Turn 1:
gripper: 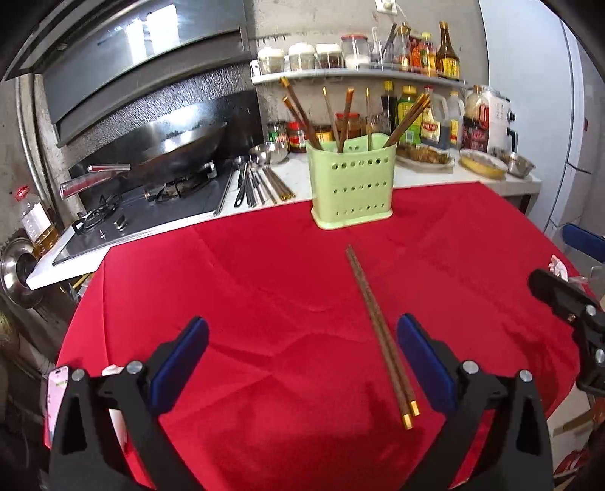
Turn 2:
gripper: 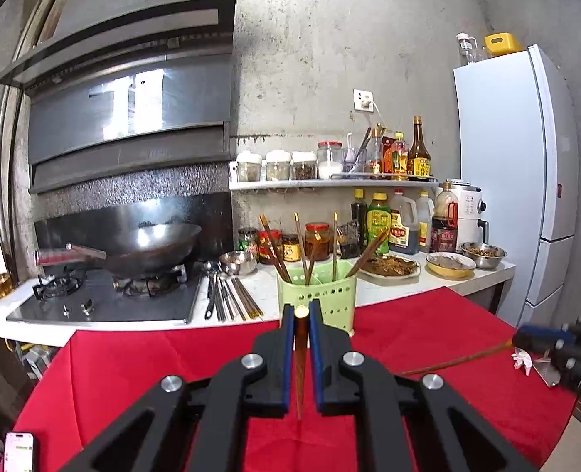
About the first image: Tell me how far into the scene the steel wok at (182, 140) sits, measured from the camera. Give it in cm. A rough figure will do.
About 65 cm from the camera.
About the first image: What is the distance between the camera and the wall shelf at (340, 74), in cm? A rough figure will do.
Maybe 54 cm.
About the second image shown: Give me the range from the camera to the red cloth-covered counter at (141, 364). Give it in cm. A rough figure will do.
Roughly 37 cm from the viewpoint.
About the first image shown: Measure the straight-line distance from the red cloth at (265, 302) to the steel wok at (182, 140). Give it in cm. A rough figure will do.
roughly 69 cm
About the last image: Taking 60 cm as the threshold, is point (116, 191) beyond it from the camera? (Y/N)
Y
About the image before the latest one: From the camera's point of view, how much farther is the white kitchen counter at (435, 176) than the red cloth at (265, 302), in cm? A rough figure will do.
Roughly 25 cm.
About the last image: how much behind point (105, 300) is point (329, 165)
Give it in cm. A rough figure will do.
That's about 25 cm.
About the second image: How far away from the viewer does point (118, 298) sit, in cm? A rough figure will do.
It's 60 cm away.
